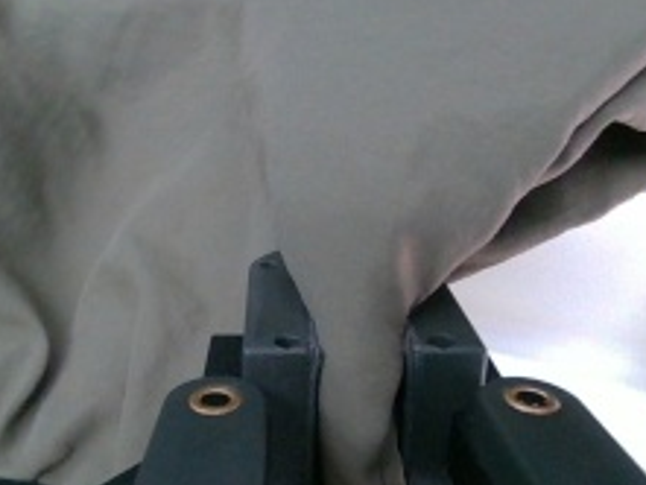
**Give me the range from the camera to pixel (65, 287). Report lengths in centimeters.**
~16.2 centimeters

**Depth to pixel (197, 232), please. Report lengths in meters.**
~0.157 meters

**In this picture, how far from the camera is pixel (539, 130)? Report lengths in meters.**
~0.084 meters

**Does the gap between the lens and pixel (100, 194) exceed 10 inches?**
no

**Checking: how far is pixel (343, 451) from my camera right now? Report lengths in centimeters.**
~8.0 centimeters

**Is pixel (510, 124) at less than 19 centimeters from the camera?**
yes

